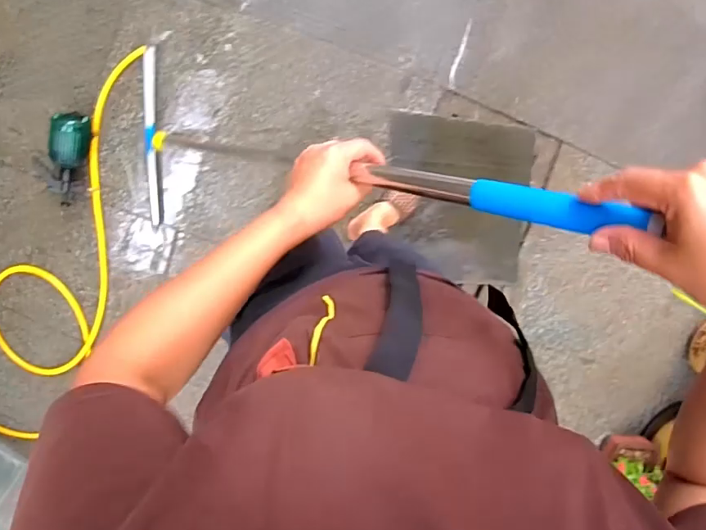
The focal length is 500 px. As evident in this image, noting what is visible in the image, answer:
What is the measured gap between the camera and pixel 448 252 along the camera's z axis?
1410mm

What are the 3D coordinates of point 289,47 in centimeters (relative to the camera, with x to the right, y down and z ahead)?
(-17.0, -56.4, 122.5)

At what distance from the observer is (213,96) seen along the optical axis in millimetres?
1250

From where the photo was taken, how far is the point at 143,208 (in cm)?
128.0

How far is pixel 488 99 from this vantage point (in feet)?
4.253

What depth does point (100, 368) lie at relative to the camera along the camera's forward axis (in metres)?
0.369

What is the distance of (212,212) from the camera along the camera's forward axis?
51.87 inches

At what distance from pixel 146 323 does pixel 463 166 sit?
1108 mm

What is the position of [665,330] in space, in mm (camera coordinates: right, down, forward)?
(1109, 259, 1541)

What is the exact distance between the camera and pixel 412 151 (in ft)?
4.379

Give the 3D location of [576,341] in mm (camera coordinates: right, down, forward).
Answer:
(732, 264, 1532)

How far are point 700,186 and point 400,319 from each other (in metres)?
0.240

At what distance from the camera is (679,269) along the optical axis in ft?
0.765

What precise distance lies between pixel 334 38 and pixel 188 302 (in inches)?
40.69

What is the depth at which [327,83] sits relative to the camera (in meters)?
1.260
